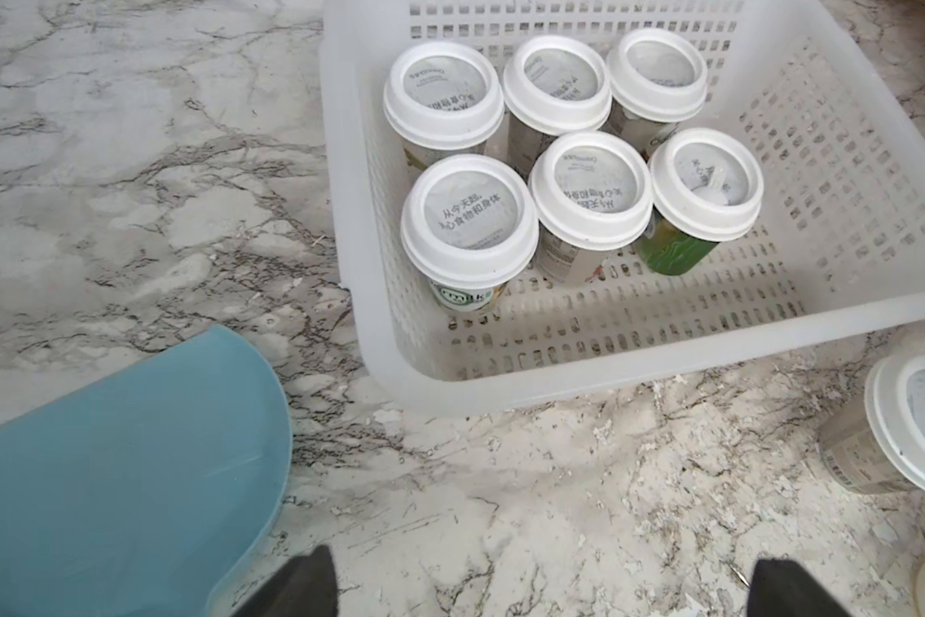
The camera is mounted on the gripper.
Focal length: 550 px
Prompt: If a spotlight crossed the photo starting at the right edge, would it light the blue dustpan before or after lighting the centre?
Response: after

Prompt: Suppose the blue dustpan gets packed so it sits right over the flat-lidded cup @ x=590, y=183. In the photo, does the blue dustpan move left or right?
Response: right

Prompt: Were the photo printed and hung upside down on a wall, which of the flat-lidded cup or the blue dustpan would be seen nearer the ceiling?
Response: the blue dustpan

